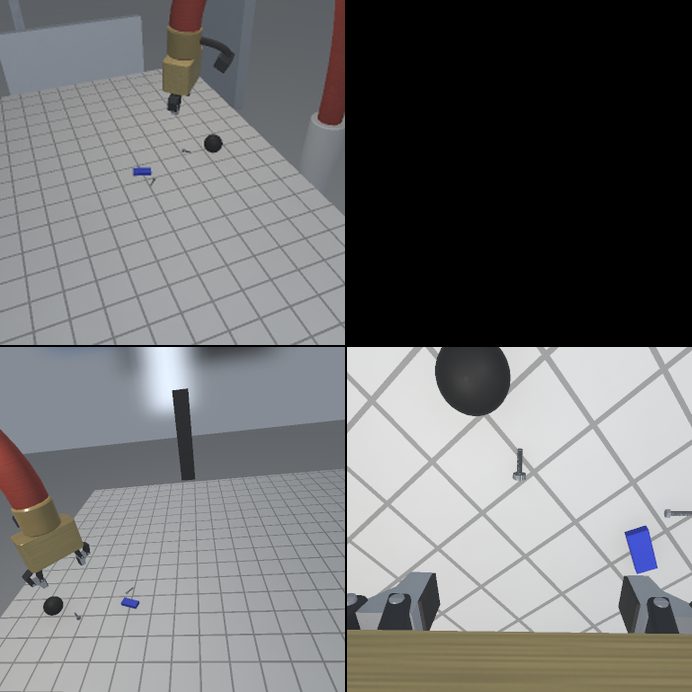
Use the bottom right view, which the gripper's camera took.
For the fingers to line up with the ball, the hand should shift 1.2 inches to the left.
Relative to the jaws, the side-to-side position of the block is 3.5 inches to the right.
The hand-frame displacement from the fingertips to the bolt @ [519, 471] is 0.3 inches to the left, 0.5 inches up and 5.0 inches forward.
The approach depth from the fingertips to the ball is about 3.4 inches.
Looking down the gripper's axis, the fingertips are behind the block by 4.9 inches.
